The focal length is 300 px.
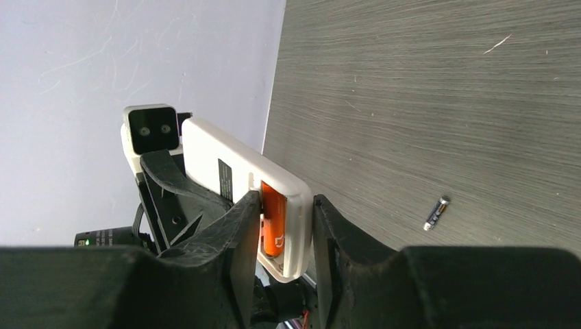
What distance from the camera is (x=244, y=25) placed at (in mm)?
655

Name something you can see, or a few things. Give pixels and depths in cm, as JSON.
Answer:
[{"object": "orange battery", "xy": [273, 218], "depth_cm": 13.9}]

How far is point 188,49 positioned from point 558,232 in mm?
638

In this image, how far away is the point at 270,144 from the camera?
0.64 meters

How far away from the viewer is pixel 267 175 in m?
0.14

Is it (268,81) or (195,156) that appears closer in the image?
(195,156)

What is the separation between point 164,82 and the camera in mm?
600

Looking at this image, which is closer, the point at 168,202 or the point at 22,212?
the point at 168,202

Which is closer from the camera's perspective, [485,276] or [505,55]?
[485,276]

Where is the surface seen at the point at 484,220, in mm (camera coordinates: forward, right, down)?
(287, 188, 54)

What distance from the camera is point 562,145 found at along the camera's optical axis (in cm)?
24.0

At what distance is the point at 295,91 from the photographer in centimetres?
56.5

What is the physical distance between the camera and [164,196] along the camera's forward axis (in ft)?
0.73

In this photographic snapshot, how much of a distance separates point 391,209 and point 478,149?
0.13 m

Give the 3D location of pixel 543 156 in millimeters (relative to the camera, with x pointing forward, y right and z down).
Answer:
(250, 215, -7)

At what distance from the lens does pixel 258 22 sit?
0.67m

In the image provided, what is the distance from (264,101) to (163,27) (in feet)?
0.83

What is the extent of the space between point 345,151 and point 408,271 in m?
0.42
